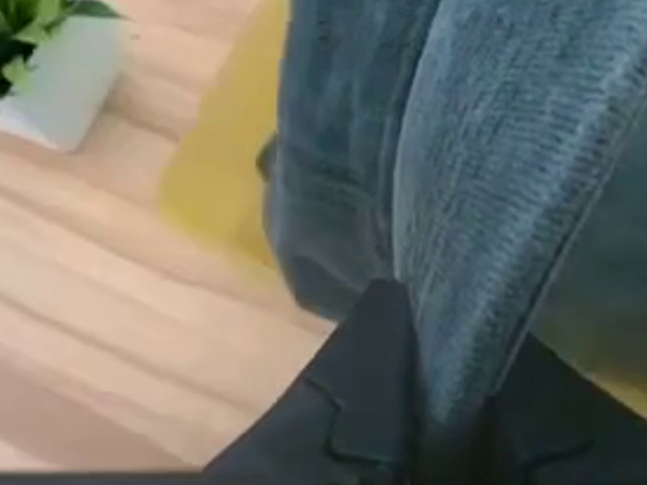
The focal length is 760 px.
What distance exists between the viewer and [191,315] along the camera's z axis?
1.049 ft

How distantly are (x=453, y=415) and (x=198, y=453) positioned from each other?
234 millimetres

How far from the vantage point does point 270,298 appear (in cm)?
31.6

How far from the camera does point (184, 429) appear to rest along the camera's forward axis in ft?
1.002

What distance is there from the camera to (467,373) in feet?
0.262

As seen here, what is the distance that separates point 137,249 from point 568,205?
0.901 feet

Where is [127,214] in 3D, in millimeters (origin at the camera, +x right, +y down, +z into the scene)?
(-86, -13, 339)

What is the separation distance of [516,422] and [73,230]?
30.1 cm

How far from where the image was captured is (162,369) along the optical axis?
314 mm

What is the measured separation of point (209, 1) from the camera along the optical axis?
14.54 inches

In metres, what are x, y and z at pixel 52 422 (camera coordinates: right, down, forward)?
(-0.108, 0.072, 0.314)

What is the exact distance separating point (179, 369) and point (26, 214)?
0.343 feet

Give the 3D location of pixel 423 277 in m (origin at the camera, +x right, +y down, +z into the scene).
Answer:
(0.013, 0.004, 0.097)

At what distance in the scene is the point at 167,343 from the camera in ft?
1.042

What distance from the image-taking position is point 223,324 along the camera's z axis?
1.038 feet

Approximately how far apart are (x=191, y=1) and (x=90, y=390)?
0.622 feet

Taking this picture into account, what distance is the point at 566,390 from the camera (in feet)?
0.240
